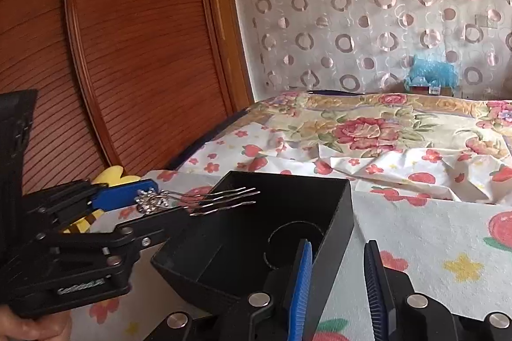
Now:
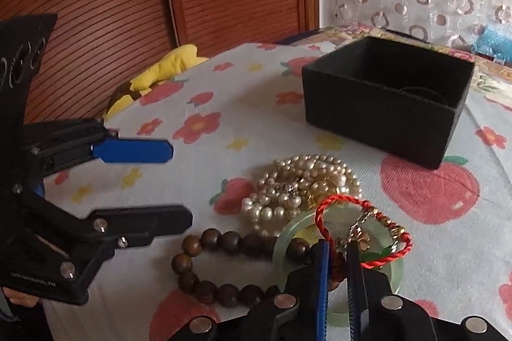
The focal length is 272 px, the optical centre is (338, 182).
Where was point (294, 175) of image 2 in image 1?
out of view
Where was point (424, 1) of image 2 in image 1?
[348, 49]
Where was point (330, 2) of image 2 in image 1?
[259, 71]
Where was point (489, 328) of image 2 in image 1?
on the gripper
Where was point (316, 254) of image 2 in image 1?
on the gripper
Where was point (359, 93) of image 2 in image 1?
[197, 290]
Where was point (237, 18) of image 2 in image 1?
[161, 119]
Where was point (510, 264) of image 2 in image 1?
out of view
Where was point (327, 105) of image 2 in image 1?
[184, 292]
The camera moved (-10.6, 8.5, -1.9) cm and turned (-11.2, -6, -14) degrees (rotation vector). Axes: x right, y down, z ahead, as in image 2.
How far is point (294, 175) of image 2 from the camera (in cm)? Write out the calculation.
Match in image 1: out of view, so can't triangulate
Depth: about 18.1 cm
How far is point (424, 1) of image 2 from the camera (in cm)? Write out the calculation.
Match in image 1: (348, 49)
Lens distortion: too large to triangulate
Depth: about 161.5 cm
